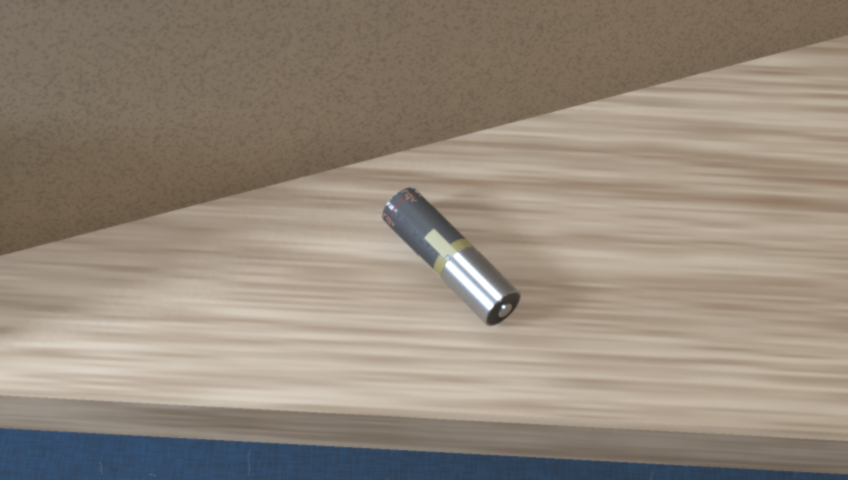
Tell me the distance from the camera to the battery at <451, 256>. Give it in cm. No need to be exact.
64
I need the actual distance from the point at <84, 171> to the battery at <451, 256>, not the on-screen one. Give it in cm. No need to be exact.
15
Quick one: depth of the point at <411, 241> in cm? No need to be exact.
65
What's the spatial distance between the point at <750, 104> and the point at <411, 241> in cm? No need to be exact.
17
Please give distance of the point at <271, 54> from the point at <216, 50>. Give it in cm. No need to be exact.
2
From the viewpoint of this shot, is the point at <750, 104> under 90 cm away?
Yes.
